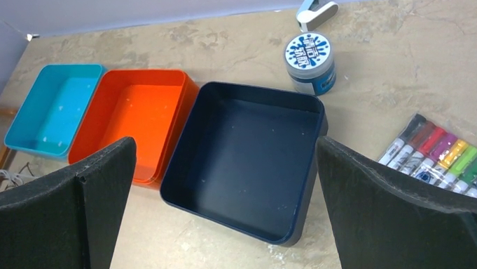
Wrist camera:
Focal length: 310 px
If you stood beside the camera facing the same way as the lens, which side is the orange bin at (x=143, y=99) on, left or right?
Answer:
Left
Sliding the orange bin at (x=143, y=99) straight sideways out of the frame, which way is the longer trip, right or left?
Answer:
Right
